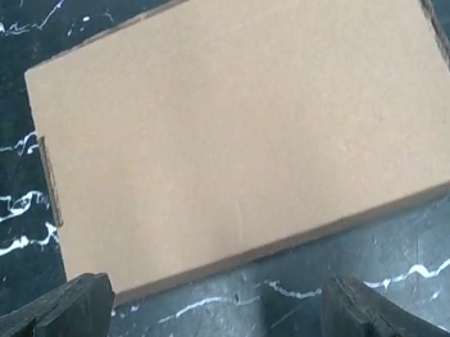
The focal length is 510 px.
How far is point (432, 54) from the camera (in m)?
0.220
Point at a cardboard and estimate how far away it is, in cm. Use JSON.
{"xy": [291, 104], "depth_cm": 23.0}
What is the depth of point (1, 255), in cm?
29.0
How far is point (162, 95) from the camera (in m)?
0.246
